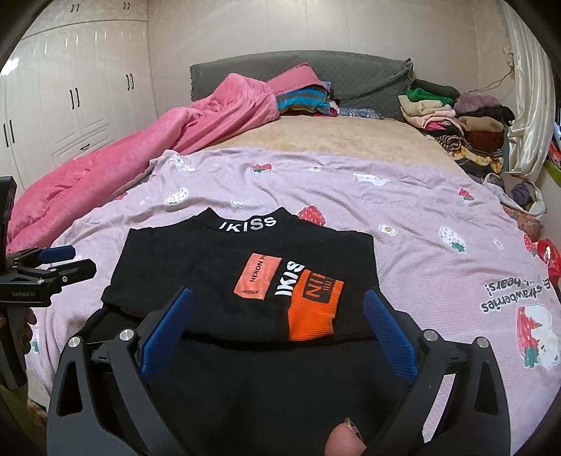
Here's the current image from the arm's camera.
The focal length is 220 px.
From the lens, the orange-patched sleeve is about 21 cm away.
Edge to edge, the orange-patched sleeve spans 5 cm.
